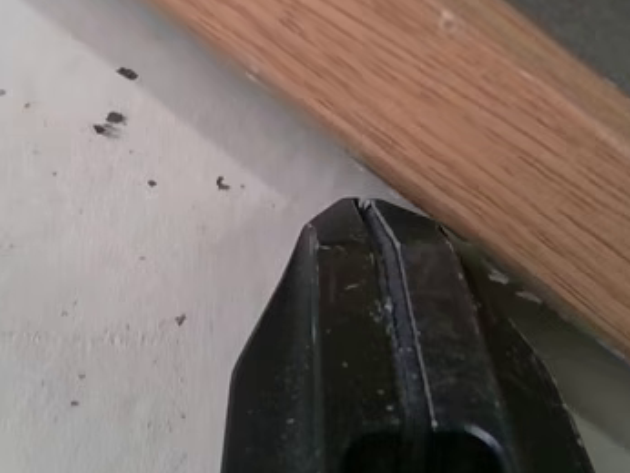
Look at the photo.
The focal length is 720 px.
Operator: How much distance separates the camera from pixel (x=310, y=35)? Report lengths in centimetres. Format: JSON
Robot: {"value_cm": 7.7}
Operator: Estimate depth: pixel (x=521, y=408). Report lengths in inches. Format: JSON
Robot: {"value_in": 2.5}
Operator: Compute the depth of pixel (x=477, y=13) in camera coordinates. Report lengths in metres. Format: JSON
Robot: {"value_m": 0.071}
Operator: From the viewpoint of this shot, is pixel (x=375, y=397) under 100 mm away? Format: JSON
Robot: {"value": true}
